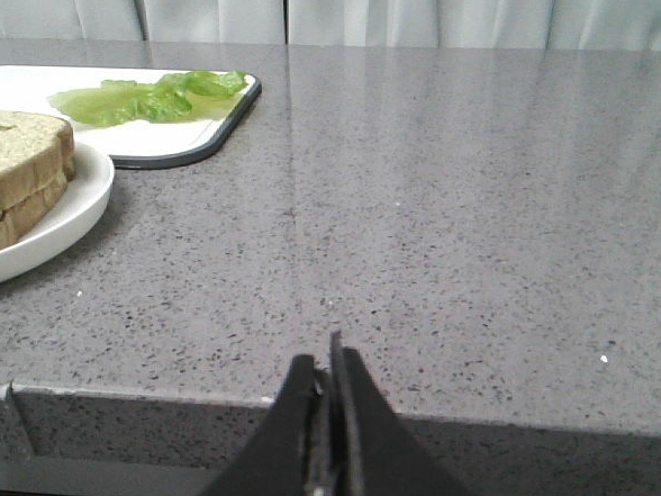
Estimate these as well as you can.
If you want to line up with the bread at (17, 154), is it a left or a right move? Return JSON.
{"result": "left"}
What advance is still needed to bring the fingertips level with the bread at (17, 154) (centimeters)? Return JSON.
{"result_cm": 19.5}
